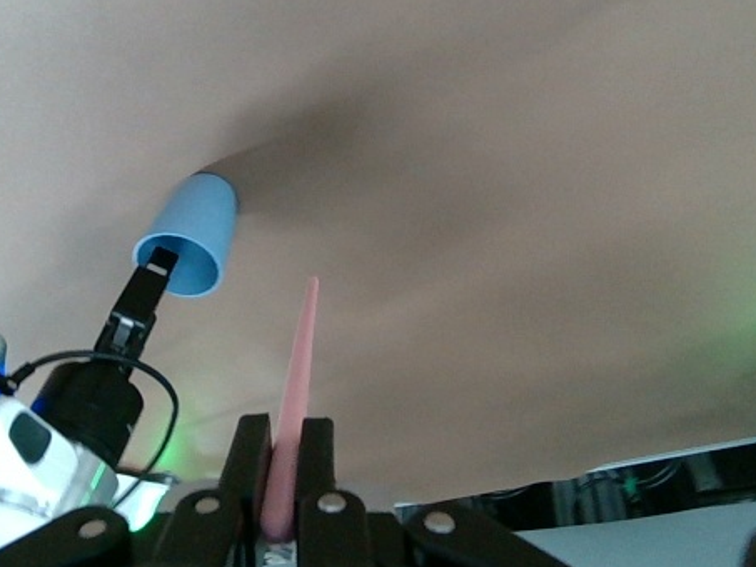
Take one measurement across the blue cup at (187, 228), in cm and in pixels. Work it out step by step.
True size ≈ 7.0 cm
Endpoints: (162, 210), (226, 256)
Size in pixels = √((226 − 162)² + (256 − 210)²) = 79 px
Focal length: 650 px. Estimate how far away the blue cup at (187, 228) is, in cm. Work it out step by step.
Distance from the camera = focal length × true size ÷ size in pixels = 650 × 7.0 ÷ 79 = 57.6 cm
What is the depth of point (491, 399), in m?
0.790
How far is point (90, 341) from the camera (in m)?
0.826
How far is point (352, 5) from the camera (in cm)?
49.7
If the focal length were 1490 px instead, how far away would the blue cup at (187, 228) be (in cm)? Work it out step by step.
Distance from the camera = focal length × true size ÷ size in pixels = 1490 × 7.0 ÷ 79 = 132.0 cm
